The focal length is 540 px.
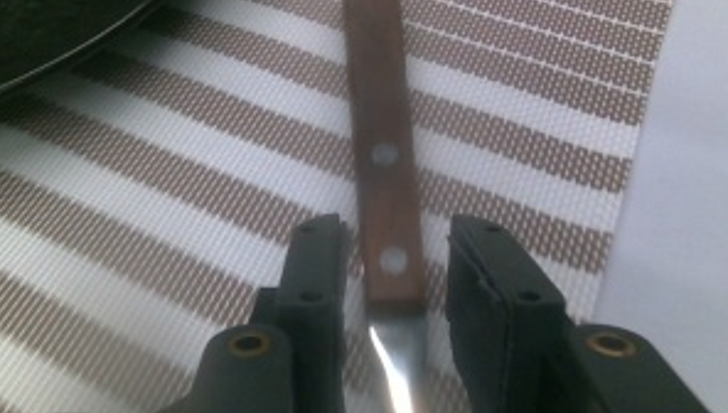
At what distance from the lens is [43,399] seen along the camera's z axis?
0.107 m

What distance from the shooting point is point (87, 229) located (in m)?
0.126

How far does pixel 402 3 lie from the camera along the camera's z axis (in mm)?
163

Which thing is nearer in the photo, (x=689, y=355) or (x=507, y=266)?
(x=507, y=266)

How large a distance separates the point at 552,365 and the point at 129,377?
86 millimetres

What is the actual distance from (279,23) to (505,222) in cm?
8.8

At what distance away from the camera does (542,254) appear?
124 mm

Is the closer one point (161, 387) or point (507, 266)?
point (507, 266)

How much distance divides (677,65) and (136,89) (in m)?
0.150

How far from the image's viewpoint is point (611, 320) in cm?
11.6

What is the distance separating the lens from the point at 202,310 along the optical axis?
117 mm

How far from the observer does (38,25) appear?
0.141 meters

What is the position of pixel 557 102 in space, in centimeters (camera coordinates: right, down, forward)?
(5.1, -2.8, 14.5)

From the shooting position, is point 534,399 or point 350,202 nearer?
point 534,399

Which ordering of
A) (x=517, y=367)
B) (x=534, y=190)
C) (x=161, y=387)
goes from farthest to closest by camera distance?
(x=534, y=190) → (x=161, y=387) → (x=517, y=367)

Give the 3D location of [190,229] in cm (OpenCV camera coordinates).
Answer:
(-4.1, 0.6, 12.6)

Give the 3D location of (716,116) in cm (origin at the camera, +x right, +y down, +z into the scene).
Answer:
(9.2, -2.3, 14.3)

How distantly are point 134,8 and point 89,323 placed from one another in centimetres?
7.5

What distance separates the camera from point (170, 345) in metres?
0.113

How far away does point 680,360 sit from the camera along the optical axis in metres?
0.112

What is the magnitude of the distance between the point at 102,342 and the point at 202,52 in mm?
85

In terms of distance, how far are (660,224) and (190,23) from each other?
0.138m

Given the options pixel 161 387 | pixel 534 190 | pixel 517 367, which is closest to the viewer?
pixel 517 367
